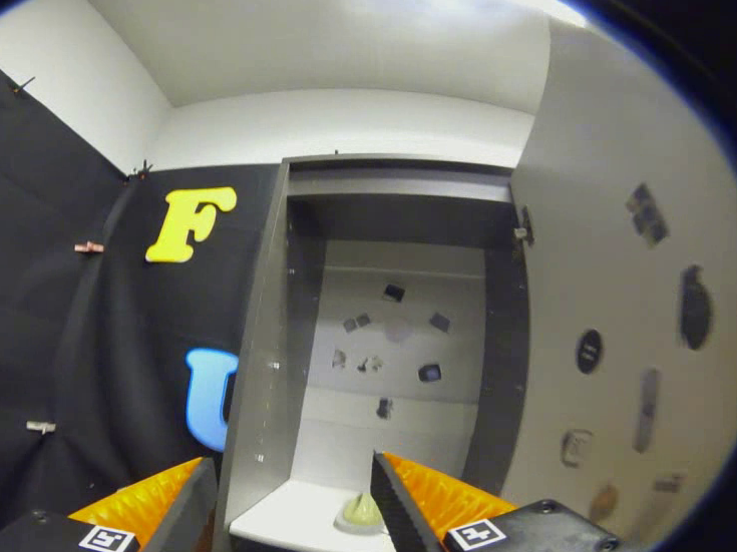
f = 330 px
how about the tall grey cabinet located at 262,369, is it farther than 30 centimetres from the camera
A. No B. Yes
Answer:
B
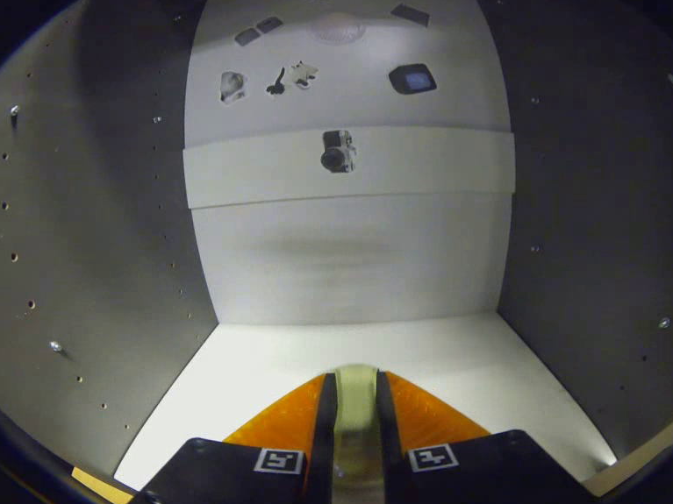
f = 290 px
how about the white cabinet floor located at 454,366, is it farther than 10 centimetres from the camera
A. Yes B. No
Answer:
A
